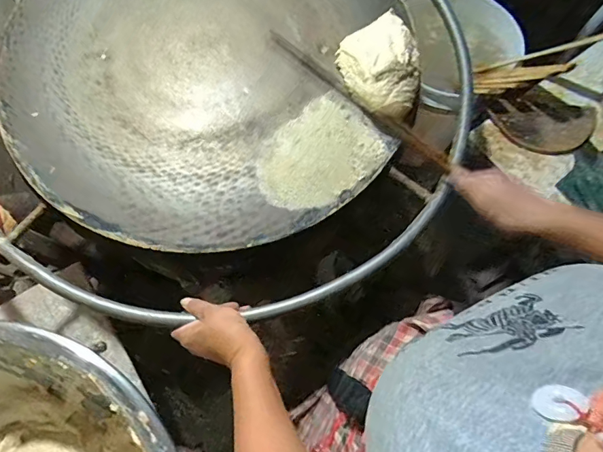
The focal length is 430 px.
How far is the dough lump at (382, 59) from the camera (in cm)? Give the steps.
Edges: (392, 9), (392, 118)
Actual span ≈ 15.4 cm
Span in pixels = 118 - 9 = 109 px
Depth = focal length * actual span / span in pixels = 430 * 15.4 / 109 = 60.8 cm
